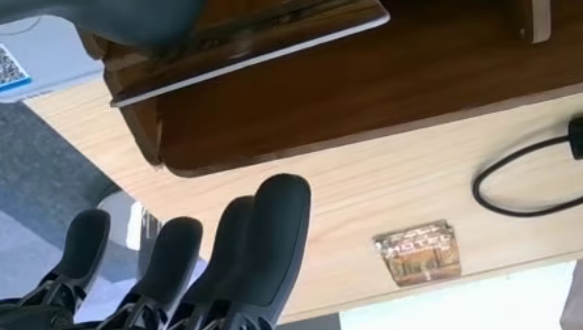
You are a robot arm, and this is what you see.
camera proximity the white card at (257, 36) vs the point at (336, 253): the white card at (257, 36)
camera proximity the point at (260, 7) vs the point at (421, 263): the point at (260, 7)
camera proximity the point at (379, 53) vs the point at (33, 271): the point at (379, 53)
